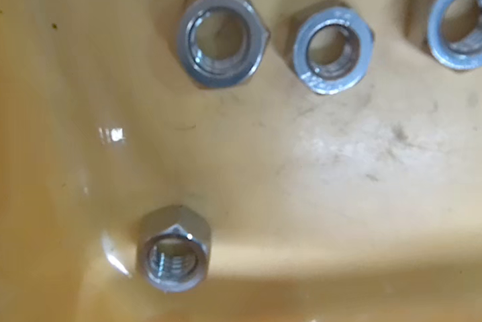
Guess how far the small nut at [174, 251] is from the lens.
A: 5 in
B: 10 in

A

